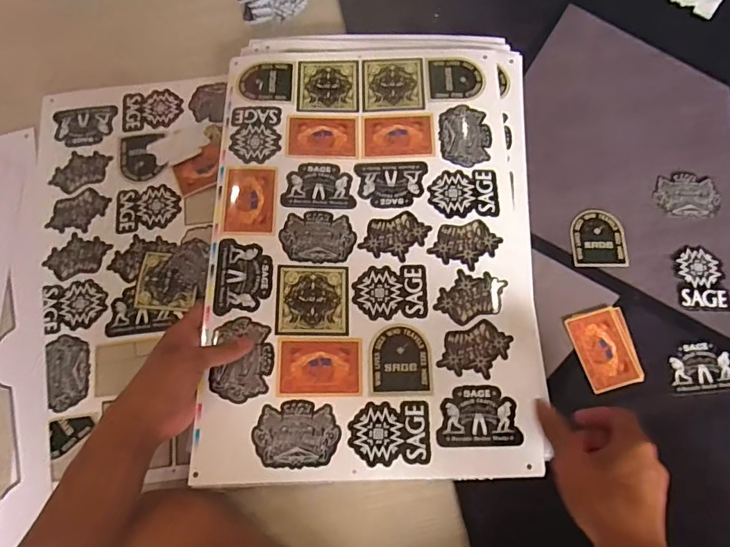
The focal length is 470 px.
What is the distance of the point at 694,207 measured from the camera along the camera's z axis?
21.53 inches

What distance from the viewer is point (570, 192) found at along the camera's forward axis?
557 mm

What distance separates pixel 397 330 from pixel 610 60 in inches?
18.03

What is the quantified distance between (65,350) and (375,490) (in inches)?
14.34

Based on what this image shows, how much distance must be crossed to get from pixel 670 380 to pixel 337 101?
1.565 ft

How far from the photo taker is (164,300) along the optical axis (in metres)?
0.53

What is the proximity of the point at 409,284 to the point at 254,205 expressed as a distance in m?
0.19

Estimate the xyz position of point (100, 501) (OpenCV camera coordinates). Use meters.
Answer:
(-0.195, 0.168, 0.349)

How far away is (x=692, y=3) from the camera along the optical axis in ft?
2.06

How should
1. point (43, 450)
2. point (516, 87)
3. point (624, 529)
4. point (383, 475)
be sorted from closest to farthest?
point (624, 529) < point (383, 475) < point (43, 450) < point (516, 87)

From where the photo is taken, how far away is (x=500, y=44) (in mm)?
586

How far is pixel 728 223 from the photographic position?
0.54m

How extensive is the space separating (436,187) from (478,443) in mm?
268

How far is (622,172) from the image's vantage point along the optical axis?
22.22 inches

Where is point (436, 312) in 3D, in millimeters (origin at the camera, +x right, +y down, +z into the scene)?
(73, 39, 485)

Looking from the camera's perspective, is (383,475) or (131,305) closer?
(383,475)

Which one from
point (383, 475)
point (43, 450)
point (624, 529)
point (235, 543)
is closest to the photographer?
point (624, 529)

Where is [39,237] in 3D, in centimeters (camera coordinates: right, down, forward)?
(-37.8, -4.2, 55.0)

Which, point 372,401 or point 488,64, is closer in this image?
point 372,401

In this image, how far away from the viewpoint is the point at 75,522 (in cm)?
33.5

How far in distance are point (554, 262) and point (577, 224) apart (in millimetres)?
55

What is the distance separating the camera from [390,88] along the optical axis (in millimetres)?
562

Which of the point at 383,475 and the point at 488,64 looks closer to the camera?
the point at 383,475
